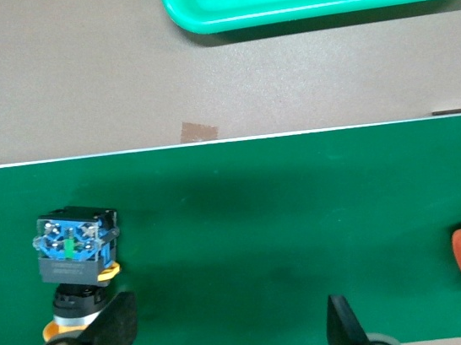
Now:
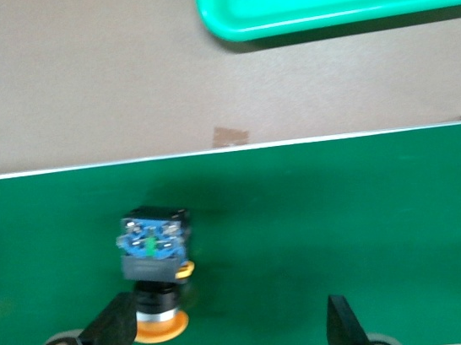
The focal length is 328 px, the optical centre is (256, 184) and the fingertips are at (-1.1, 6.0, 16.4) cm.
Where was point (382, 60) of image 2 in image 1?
[353, 55]
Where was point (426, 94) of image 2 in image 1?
[397, 91]
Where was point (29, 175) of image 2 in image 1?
out of view
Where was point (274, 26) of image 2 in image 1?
[242, 19]
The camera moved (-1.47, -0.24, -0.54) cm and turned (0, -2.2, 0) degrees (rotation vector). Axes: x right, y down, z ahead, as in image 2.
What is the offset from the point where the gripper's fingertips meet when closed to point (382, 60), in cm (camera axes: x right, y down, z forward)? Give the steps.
Match in image 1: (353, 55)
Lens distortion: small, but the point shifts too little to triangulate reliably
Estimated depth ≈ 25.7 cm
Right of the camera ≈ 10.0 cm
Down from the camera ≈ -9.8 cm
From the fingertips = (right, down, depth) - fingertips = (10.0, -9.8, 25.7) - (-1.1, 6.0, 16.4) = (11.1, -15.8, 9.3) cm
Between the fingers? no
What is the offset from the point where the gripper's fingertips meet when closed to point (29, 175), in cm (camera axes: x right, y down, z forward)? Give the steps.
Match in image 1: out of view, so can't triangulate
Estimated depth ≈ 20.6 cm
Right of the camera ≈ -14.5 cm
Down from the camera ≈ -0.5 cm
From the fingertips = (right, down, depth) - fingertips = (-14.5, -0.5, 20.6) - (-1.1, 6.0, 16.4) = (-13.4, -6.5, 4.2) cm
Between the fingers? no
